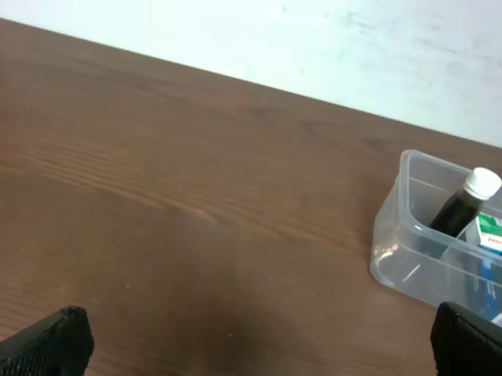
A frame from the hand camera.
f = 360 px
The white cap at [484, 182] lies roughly 35.6 cm from the fingertips.
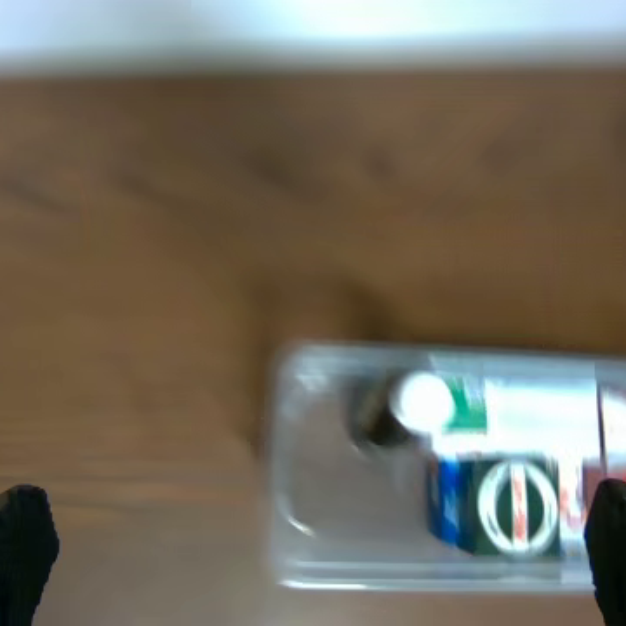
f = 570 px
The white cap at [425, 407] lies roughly 22.9 cm from the fingertips.
